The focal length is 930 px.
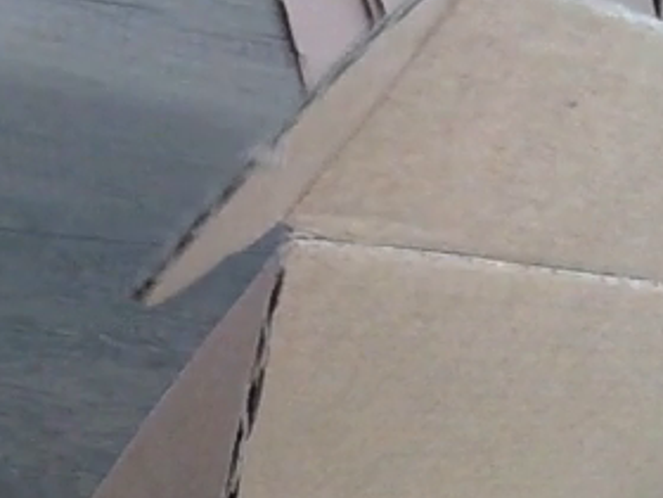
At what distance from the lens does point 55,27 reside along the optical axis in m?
0.395

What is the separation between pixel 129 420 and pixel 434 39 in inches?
10.01

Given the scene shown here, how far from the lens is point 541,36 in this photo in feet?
0.252

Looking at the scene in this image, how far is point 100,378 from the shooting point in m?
0.309

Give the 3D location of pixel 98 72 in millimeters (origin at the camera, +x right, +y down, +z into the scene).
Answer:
(-101, -76, 393)

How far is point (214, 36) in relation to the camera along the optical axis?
44.7 cm

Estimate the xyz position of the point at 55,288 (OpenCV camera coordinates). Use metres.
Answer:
(-0.098, 0.014, 0.320)

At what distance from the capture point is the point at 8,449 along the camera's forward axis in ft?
0.912

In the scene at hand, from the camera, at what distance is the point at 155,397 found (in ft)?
1.037

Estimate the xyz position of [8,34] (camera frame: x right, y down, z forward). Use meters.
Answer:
(-0.137, -0.091, 0.379)

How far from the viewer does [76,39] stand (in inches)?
15.67

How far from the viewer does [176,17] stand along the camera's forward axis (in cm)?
44.1

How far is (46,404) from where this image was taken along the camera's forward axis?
29.3 centimetres
